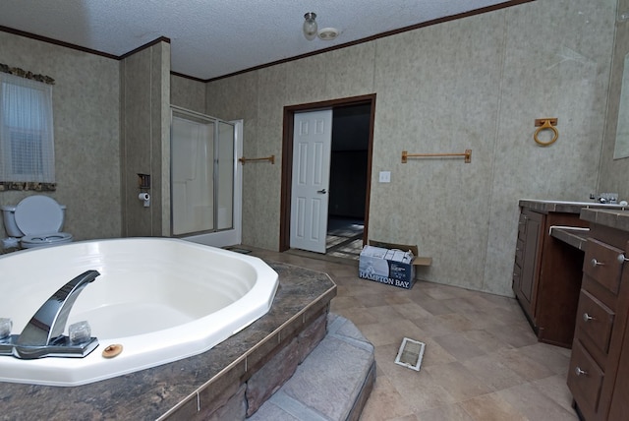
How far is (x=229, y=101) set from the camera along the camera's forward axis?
160 inches

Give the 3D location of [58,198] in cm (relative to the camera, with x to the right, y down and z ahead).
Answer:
(-280, -13, 304)

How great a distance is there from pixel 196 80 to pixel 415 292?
4.15 m

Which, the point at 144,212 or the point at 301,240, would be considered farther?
the point at 301,240

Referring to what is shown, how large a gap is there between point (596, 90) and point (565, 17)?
617mm

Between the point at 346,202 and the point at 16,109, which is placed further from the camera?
the point at 346,202

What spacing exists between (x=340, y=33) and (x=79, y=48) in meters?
2.90

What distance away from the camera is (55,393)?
2.01ft

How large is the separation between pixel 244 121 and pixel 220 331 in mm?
3558

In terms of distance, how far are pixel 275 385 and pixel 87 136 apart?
365 cm

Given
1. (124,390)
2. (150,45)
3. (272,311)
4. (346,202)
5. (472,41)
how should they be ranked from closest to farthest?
(124,390)
(272,311)
(472,41)
(150,45)
(346,202)

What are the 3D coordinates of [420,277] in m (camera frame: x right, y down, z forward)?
(1.07, 0.68, 2.81)

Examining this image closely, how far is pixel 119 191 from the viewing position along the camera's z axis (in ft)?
11.4

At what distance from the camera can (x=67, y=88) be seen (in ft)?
10.0

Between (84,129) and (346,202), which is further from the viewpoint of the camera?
(346,202)

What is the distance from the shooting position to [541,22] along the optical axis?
2.20 meters

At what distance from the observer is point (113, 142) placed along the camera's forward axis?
3391mm

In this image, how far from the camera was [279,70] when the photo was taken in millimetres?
3545

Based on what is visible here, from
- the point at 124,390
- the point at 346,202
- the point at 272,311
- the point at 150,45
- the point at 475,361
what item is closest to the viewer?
the point at 124,390

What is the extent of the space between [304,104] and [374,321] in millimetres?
2579

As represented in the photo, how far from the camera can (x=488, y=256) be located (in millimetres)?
2490

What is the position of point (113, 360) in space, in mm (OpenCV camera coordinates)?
(-493, 367, 683)

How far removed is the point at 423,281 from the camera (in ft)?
9.06
